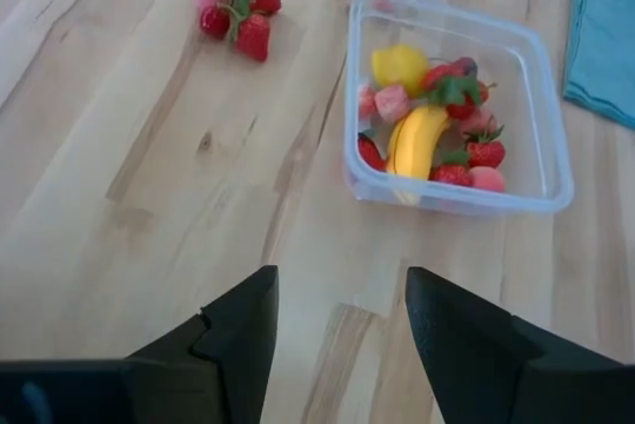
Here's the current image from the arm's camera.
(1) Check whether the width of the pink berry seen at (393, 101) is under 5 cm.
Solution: yes
